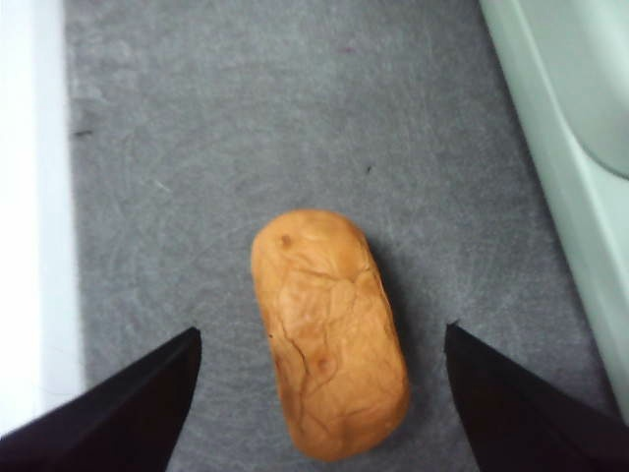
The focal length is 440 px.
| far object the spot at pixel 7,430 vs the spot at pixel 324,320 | spot at pixel 7,430 |
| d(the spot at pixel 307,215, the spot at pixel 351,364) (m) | 0.058 |
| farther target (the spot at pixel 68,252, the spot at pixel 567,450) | spot at pixel 68,252 |
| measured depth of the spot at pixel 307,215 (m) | 0.173 |
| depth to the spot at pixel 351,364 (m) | 0.151 |
